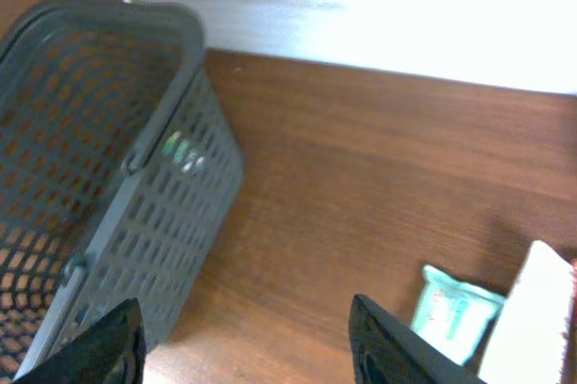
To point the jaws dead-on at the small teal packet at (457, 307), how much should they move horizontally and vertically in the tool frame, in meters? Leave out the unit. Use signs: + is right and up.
[0.237, -0.217]

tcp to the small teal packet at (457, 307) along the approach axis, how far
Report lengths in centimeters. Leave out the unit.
22.3

